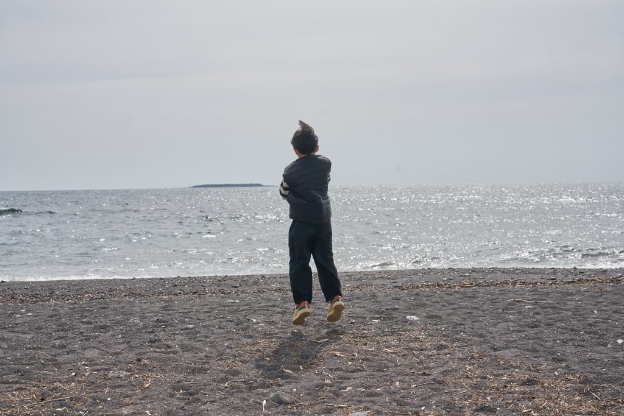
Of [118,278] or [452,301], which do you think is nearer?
[452,301]

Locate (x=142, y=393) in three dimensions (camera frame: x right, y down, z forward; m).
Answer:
(-1.34, 1.48, 4.36)

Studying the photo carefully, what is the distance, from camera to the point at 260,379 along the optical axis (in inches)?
182

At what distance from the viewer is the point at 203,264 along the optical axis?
17.7m

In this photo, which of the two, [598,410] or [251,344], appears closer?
[598,410]

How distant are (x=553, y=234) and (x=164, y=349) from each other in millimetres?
26103

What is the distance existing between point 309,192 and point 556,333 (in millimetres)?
2926

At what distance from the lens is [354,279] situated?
455 inches

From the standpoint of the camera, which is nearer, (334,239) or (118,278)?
(118,278)

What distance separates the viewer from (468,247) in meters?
22.2

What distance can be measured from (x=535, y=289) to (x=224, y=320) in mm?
4614

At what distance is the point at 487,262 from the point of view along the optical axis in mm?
17406

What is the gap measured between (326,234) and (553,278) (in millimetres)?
6794

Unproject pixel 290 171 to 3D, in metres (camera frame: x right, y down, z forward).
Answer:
(-0.24, -0.40, 6.00)

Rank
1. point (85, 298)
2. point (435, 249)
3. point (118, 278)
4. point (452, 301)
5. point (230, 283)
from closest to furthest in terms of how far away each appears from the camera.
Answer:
1. point (452, 301)
2. point (85, 298)
3. point (230, 283)
4. point (118, 278)
5. point (435, 249)

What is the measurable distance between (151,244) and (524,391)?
2166cm

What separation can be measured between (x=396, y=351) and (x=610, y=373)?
1.80 meters

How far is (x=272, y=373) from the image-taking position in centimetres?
478

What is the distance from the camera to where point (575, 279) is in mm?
10516

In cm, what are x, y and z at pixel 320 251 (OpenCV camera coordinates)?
(9, 49, 618)

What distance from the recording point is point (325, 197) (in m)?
6.15

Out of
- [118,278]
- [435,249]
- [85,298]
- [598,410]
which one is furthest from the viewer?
[435,249]

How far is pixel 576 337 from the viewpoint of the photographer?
5.43 meters
